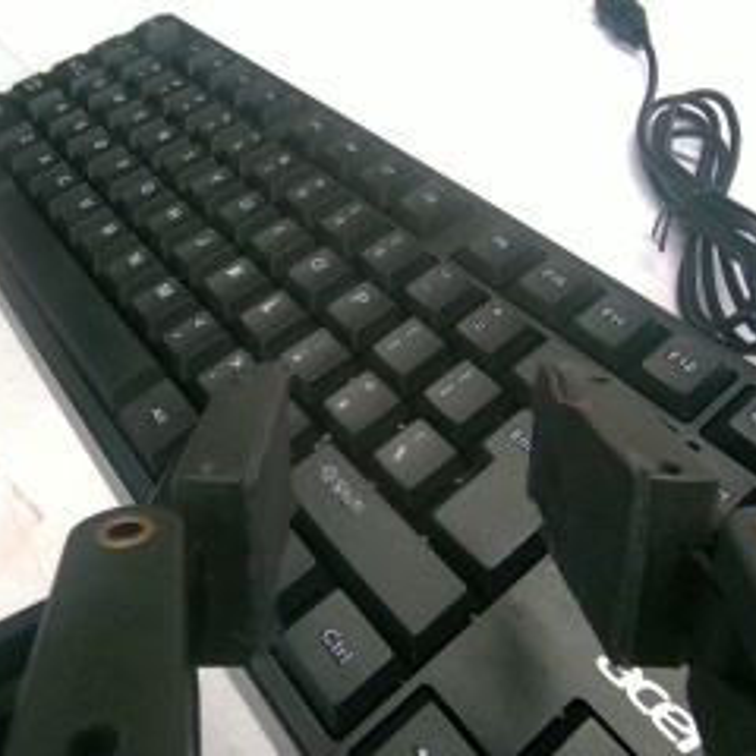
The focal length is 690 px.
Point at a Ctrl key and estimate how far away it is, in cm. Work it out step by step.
Position in the image: (335, 656)
Edges: (302, 621), (373, 706)
Apparent size = √((373 - 302)² + (706 - 621)²) = 111 px
Physical size ≈ 2.0 cm
Distance = focal length × physical size / apparent size = 690 × 2.0 / 111 = 12.4 cm
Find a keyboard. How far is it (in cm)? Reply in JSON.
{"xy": [212, 234], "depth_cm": 20.4}
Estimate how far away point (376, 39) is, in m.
0.31
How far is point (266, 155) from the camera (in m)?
0.23
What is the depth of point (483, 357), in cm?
16.3
